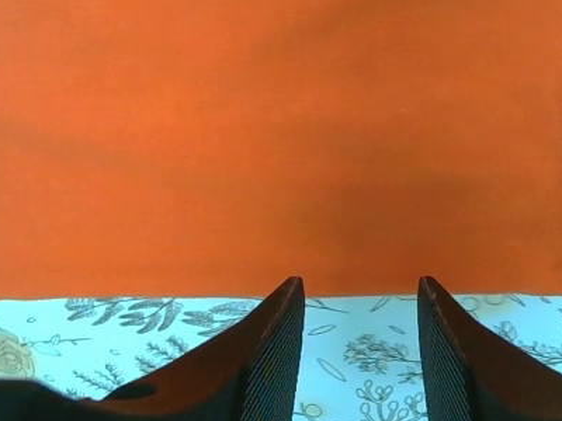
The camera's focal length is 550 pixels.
Camera view: the orange cloth at [212, 84] left or right of the gripper? left
Measured only along the gripper's pointing direction, how far away from the fingertips is the orange cloth at [212, 84]? (Unit: mm) No need to be exact. 60 mm
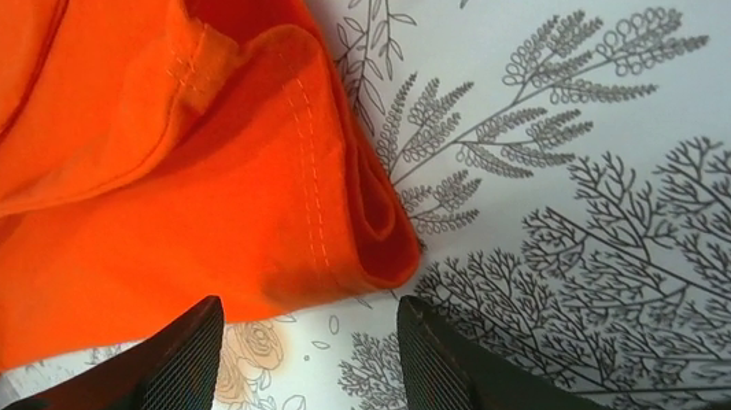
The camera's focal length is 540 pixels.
Camera view: the orange cloth at [132, 143] left or right of the gripper? left
Measured only along the gripper's pointing direction, how far away from the fingertips is the orange cloth at [132, 143]? (Unit: mm) No need to be exact. 42 mm
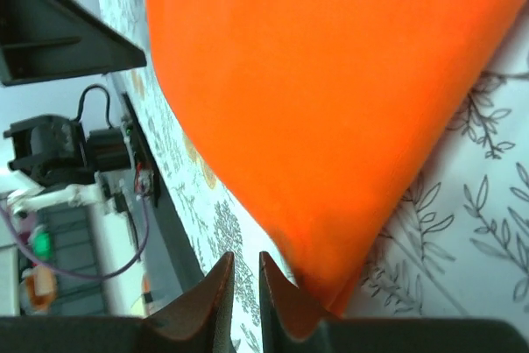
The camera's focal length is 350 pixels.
Camera view: the orange cloth at [315, 105] left or right of the gripper? right
Measured only along the gripper's pointing direction, how far away from the fingertips is the orange cloth at [315, 105]? (Unit: mm) No need to be exact. 12 mm
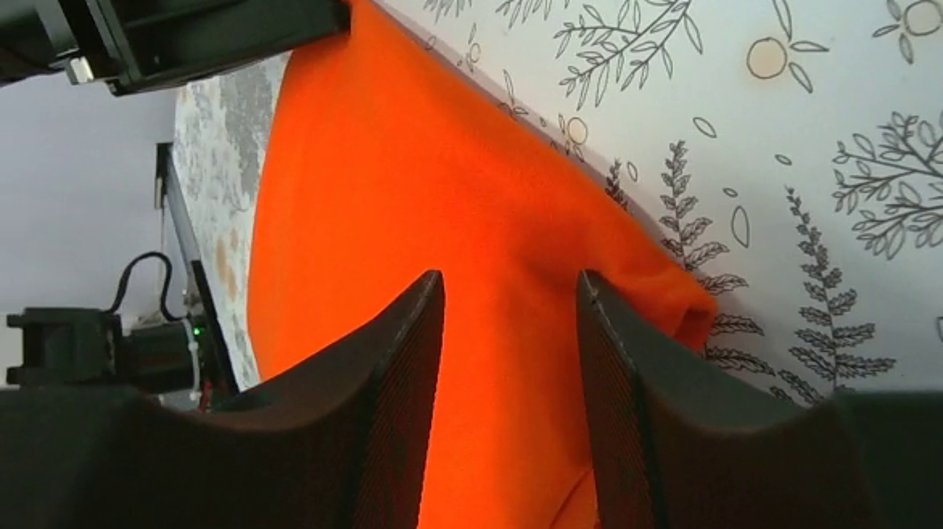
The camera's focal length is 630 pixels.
Camera view: the orange cloth at [403, 177] left or right of the gripper? left
Measured only along the gripper's pointing direction, how far away from the fingertips is the orange cloth at [403, 177]? (Unit: mm) No need to be exact. 61 mm
